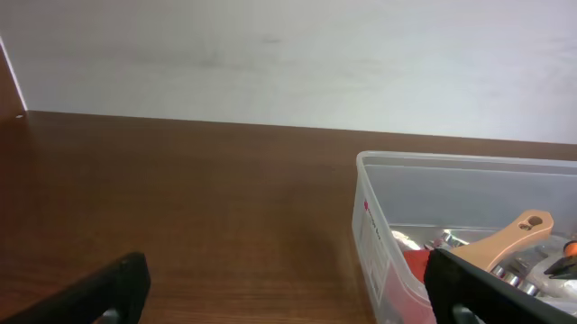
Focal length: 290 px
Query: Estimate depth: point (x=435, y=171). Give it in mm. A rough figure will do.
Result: 330 mm
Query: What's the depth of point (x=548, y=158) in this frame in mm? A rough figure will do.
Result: 571 mm
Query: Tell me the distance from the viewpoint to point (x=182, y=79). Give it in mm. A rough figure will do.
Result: 585 mm
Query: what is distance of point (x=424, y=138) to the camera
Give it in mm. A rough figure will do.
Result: 622 mm
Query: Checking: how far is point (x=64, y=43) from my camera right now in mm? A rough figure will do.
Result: 554 mm
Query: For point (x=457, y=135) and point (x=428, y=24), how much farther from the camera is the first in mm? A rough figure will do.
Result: 104 mm
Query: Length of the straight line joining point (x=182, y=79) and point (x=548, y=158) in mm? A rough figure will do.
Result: 743 mm
